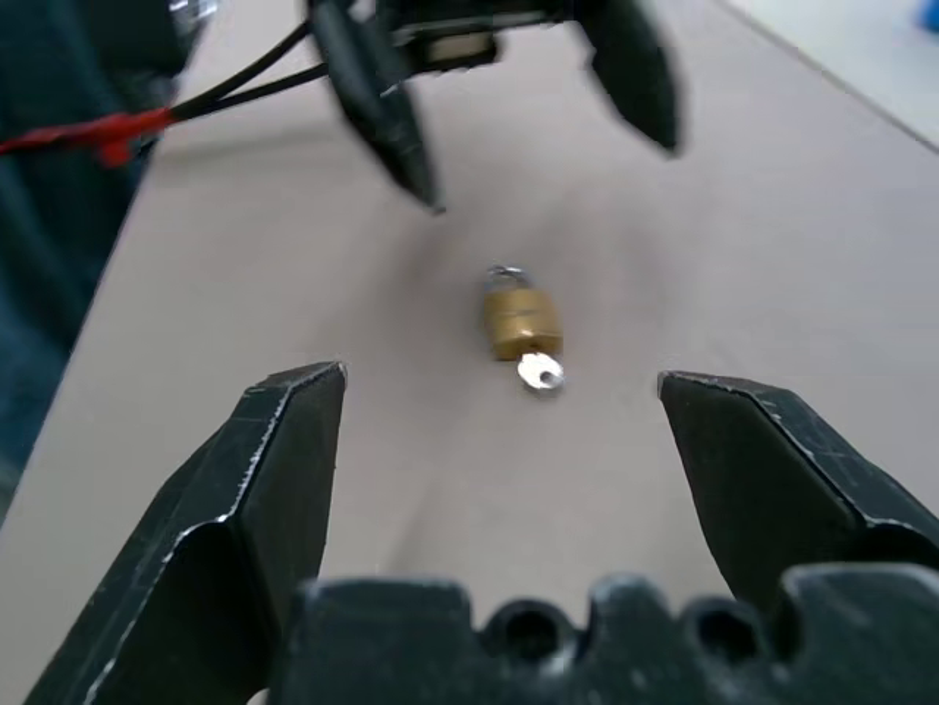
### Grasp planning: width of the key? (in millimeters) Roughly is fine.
14 millimeters

